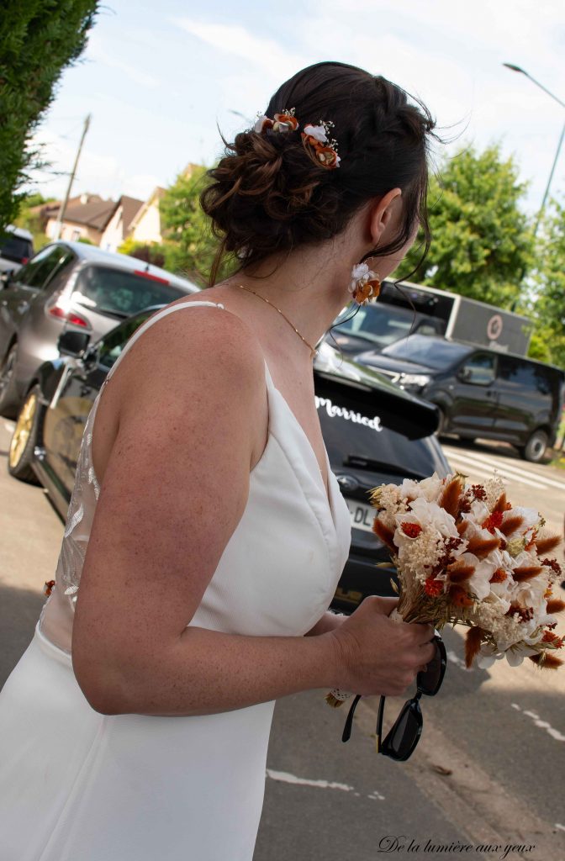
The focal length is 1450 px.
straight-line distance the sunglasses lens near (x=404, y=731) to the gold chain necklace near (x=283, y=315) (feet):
1.3
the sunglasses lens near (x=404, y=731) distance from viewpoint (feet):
4.5
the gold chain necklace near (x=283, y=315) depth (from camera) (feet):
4.2
